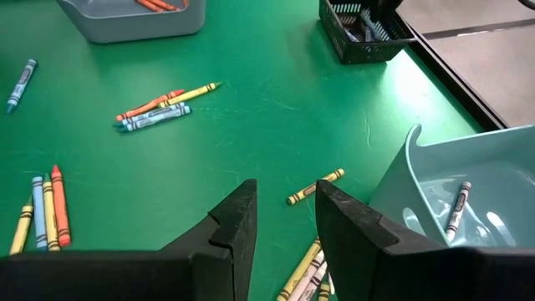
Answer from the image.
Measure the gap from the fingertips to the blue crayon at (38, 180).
30.4 centimeters
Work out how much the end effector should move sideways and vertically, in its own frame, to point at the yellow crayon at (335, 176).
right: 7.2 centimeters and down: 8.8 centimeters
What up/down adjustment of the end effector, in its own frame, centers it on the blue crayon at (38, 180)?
down: 7.4 centimeters
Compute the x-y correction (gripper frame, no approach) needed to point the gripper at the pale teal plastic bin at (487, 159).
right: 26.9 centimeters and down: 7.6 centimeters
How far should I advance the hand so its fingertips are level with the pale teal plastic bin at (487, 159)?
21.8 centimeters
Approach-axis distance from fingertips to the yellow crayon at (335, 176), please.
19.6 centimeters
